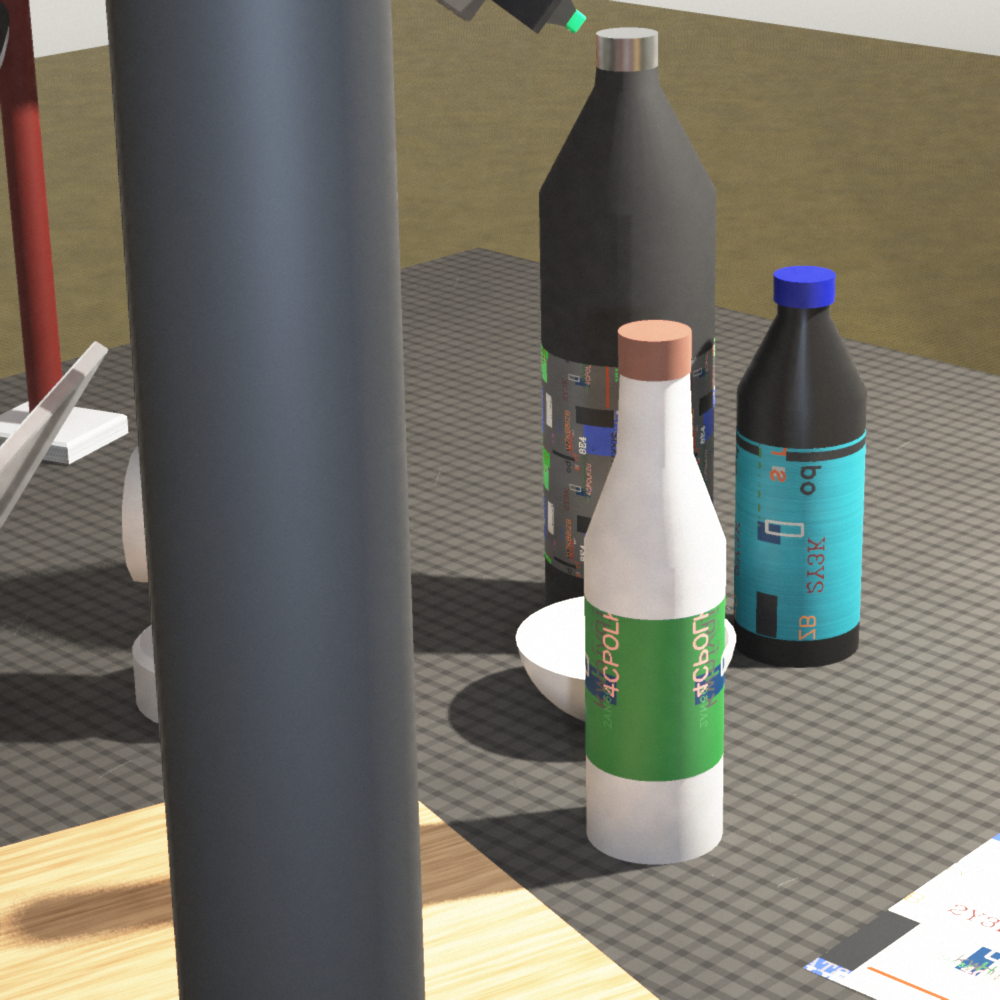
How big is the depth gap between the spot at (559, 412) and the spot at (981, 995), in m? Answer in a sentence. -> The gap is 0.28 meters.
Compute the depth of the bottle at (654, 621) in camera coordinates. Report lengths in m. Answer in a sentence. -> The bottle at (654, 621) sits about 1.03 meters away.
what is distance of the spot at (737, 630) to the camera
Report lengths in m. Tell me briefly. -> 1.27 meters, roughly.
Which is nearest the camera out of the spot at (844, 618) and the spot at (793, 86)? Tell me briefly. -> The spot at (844, 618), it seems.
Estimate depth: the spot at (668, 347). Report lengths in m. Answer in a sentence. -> The spot at (668, 347) sits about 1.00 meters away.
